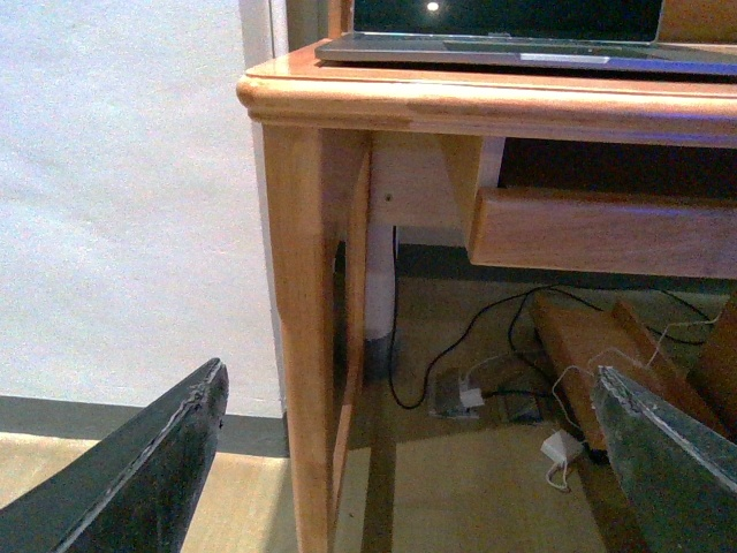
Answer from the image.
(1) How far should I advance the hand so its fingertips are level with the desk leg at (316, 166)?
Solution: about 209mm
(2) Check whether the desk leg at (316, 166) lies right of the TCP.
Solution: no
